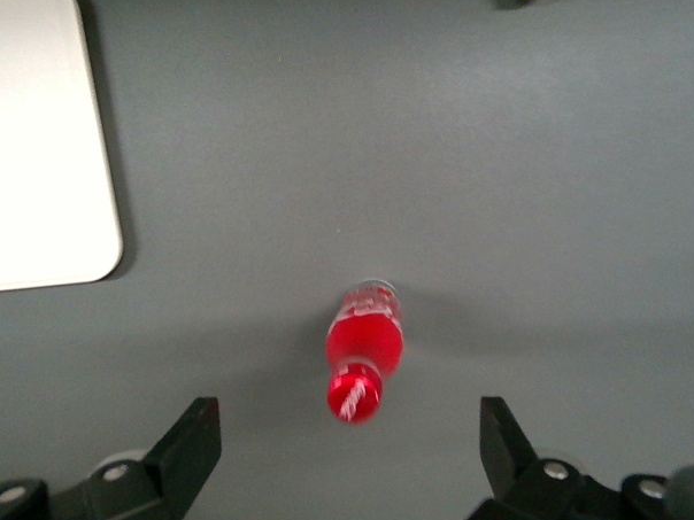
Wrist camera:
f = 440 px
<question>Someone wants to drag the tray at (53,150) to the bottle at (364,347). Do they drag it right or left in the picture?</question>
<answer>Right</answer>
<question>Tell me if the tray at (53,150) is up or down from the bottle at (364,347) in this photo.</question>
<answer>Up</answer>
<question>The tray at (53,150) stays put; to reach it, must the bottle at (364,347) move farther from the camera or closer to it?</question>
<answer>Farther</answer>
